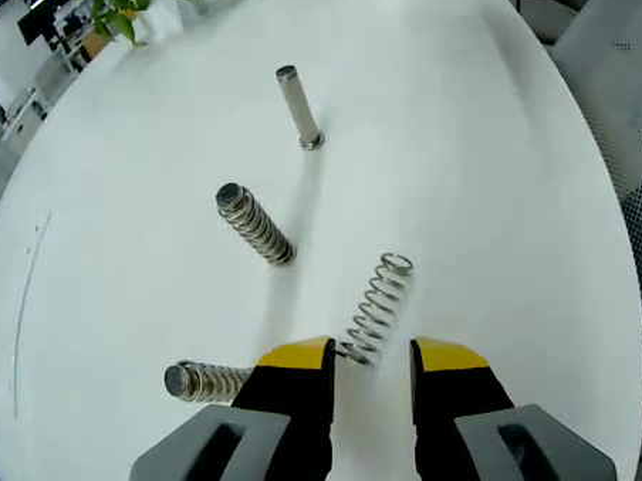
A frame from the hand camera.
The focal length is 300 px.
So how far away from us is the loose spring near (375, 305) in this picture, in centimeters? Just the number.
13.8

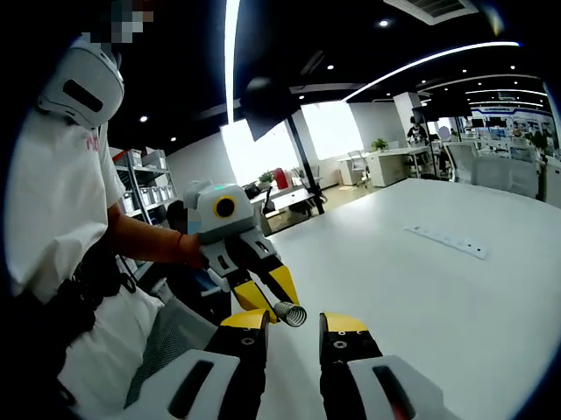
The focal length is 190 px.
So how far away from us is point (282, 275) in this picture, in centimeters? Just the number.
18.2

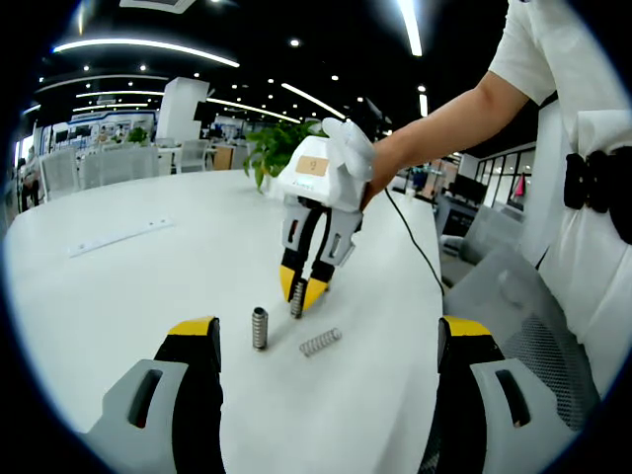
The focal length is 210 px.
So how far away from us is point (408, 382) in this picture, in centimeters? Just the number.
18.1

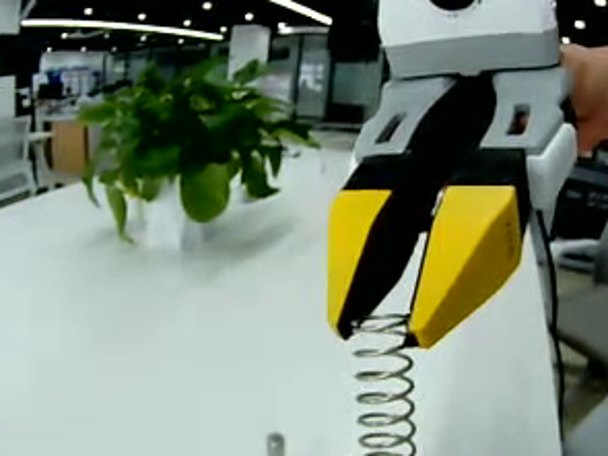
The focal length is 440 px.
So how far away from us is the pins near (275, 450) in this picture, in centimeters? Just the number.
24.2

